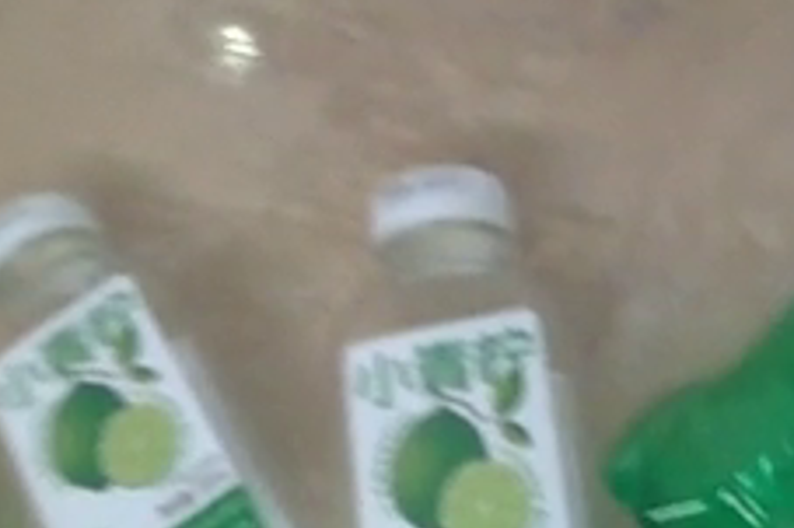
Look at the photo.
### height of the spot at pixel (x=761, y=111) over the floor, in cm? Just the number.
0.0

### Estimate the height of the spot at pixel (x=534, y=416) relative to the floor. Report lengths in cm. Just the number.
4.1

